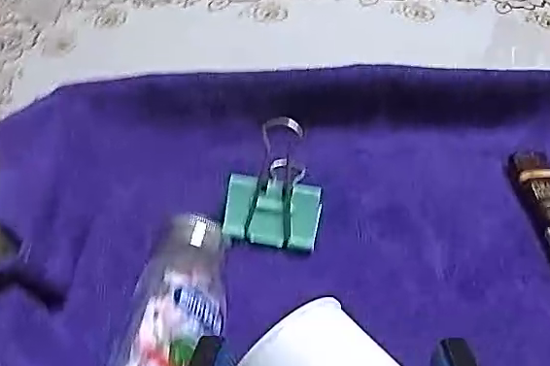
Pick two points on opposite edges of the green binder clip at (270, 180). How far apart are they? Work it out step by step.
Physical size: about 3.9 cm
Edge pixels: (233, 174), (319, 189)
Size in the image = sqrt((319 - 233)^2 + (189 - 174)^2) = 87 px
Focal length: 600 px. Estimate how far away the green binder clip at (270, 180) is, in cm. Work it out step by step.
Distance = focal length * physical size / size in the image = 600 * 3.9 / 87 = 26.9 cm
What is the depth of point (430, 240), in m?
0.274
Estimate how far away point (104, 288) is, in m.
0.240
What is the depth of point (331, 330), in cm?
10.3
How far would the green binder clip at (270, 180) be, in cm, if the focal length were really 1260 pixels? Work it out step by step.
Distance = focal length * physical size / size in the image = 1260 * 3.9 / 87 = 56.5 cm
